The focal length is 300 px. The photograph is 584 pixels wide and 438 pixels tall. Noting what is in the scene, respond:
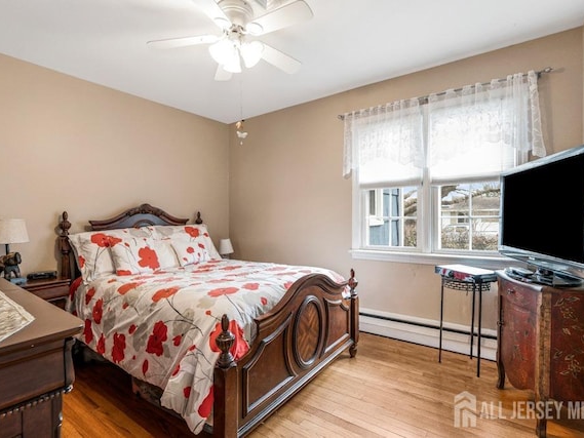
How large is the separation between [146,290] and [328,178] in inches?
87.4

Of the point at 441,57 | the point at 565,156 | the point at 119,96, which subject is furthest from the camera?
the point at 119,96

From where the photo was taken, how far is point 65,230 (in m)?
2.74

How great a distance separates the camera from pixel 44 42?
2.33 metres

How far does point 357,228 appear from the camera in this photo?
3.28 metres

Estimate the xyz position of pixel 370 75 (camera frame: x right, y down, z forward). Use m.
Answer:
(0.76, -1.41, 2.98)

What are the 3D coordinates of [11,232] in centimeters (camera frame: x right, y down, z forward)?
(-211, 10, 222)

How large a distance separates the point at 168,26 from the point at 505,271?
9.65ft

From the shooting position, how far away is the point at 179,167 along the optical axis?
12.4 ft

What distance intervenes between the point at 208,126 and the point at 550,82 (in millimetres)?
3603

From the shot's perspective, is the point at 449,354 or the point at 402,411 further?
the point at 449,354

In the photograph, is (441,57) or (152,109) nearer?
(441,57)

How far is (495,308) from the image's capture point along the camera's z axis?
259 centimetres

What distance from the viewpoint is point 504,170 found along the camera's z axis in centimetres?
243

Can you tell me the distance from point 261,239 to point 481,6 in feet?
10.2

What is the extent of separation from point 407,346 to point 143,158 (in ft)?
11.2

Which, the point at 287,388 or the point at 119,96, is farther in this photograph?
the point at 119,96

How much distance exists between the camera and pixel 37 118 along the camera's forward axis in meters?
2.64

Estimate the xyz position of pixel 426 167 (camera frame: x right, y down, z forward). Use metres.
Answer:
(1.26, -0.48, 2.89)

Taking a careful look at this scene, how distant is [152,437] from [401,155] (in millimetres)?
2904

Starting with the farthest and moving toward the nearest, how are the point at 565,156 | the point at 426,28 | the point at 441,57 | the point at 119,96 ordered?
1. the point at 119,96
2. the point at 441,57
3. the point at 426,28
4. the point at 565,156

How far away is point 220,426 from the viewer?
143 centimetres

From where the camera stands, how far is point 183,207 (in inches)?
151
